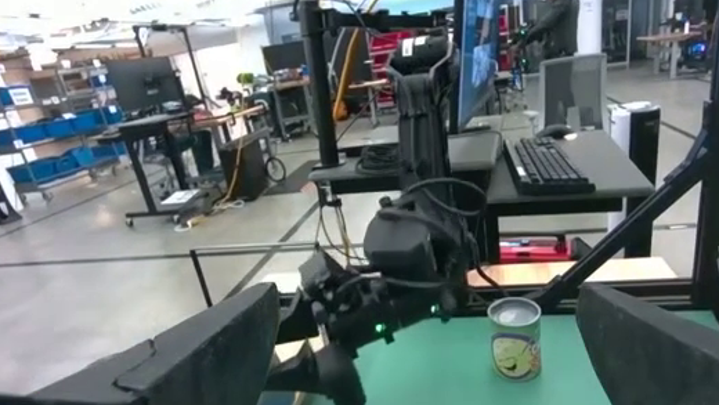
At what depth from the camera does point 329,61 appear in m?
1.14

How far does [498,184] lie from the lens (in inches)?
41.10

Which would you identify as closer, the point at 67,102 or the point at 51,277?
the point at 51,277

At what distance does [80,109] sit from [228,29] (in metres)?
1.85

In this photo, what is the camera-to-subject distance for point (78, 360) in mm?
2382

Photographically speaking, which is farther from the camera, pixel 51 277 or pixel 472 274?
pixel 51 277

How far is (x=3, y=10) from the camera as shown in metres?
4.88

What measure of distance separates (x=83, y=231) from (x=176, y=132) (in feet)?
4.39

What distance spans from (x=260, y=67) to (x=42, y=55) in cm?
224.7

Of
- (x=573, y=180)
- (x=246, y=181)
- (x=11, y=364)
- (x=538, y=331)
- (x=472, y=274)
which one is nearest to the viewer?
(x=538, y=331)

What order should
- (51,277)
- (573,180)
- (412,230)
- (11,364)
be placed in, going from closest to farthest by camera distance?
(412,230) → (573,180) → (11,364) → (51,277)

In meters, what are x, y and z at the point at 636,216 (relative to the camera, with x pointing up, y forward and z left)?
(-0.018, 0.568, -0.368)

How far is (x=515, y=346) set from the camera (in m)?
0.51

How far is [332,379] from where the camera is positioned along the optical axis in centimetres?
38.0

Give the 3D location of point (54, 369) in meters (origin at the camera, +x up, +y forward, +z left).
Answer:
(-0.859, 2.341, 1.556)

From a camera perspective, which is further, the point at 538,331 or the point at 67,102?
the point at 67,102

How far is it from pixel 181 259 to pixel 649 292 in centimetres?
324.6

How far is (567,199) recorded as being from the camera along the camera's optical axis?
3.040 feet

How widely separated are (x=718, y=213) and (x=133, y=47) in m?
5.74

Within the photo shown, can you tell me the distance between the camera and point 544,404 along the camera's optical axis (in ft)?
1.60

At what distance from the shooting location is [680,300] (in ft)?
1.96

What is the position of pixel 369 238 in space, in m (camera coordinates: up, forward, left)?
(-0.034, 0.424, -0.011)

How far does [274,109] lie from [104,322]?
3.23 meters
